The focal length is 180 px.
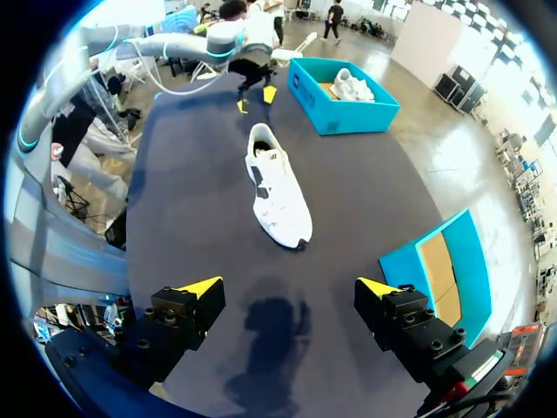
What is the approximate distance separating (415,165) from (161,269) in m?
2.271

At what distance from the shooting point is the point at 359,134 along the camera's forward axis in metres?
0.574

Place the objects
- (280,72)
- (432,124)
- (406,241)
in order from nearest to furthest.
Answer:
(406,241) → (280,72) → (432,124)

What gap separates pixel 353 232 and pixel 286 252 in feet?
0.566

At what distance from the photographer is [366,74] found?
1.810 feet

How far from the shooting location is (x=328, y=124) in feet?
1.662

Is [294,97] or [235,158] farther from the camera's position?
[294,97]

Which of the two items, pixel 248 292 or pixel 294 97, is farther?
pixel 294 97

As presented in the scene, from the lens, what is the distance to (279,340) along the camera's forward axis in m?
0.324

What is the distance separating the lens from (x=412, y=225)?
0.458 metres

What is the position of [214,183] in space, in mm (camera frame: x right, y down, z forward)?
(-200, -81, 447)

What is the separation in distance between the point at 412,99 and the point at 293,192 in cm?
379.7

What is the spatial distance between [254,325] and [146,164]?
1.905ft

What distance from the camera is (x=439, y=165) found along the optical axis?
1.771 m

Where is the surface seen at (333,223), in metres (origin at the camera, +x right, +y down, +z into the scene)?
(0.105, 0.022, 0.437)

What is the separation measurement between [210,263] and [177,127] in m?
0.508

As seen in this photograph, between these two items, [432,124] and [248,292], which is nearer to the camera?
[248,292]

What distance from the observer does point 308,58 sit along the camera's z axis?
1.831 feet

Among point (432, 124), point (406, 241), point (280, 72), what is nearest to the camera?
point (406, 241)

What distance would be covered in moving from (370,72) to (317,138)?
3.646 metres

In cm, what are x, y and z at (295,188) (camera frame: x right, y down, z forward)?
(1.0, -5.3, 37.9)

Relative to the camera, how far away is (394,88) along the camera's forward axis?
247.3 centimetres

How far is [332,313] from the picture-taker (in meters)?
0.357
